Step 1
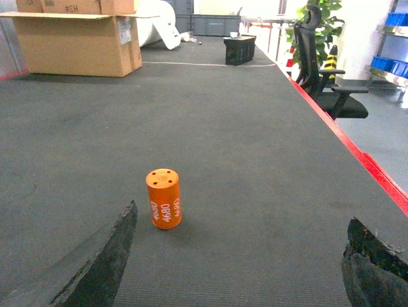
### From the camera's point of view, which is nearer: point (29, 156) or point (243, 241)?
Point (243, 241).

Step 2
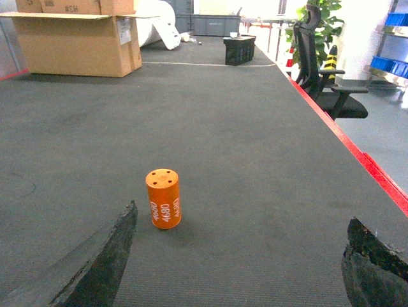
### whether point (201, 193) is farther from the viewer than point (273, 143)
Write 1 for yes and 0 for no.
0

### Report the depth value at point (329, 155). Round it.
59cm.

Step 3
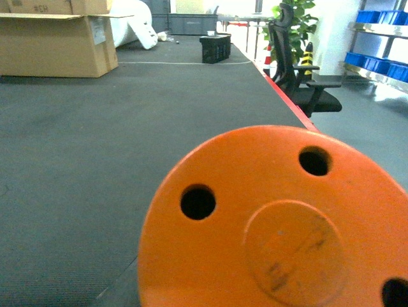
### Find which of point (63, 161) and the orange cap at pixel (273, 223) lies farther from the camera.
Point (63, 161).

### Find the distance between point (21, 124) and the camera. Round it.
72cm.

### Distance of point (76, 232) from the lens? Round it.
38cm.

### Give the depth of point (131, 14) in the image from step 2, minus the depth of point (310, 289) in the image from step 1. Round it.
85cm.

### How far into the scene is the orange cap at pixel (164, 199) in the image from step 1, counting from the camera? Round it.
35cm.

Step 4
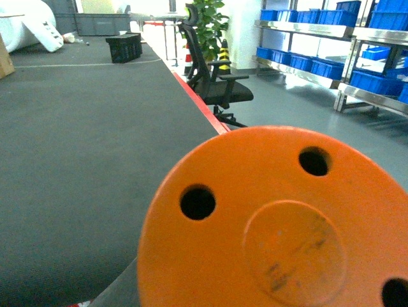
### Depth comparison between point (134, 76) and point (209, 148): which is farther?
Point (134, 76).

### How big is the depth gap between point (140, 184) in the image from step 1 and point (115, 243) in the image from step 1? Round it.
39cm.

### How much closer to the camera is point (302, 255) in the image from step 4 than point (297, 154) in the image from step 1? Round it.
53cm.

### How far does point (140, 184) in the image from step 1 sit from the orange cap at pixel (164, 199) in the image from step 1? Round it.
14cm.

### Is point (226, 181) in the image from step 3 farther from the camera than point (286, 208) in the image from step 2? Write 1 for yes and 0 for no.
0

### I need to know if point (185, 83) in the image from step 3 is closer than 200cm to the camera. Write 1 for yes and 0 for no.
1

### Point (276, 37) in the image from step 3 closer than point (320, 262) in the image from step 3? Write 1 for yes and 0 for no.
0

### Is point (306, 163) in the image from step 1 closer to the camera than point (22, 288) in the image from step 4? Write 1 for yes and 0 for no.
0

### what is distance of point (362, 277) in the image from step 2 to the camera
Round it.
9cm.

